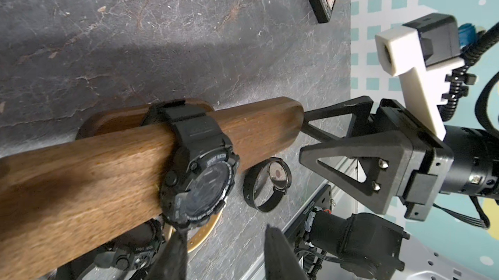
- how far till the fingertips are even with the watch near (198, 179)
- 37 millimetres forward.
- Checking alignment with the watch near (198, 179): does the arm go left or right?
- Hmm, left.
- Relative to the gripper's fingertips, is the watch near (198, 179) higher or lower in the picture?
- The watch near (198, 179) is higher in the picture.
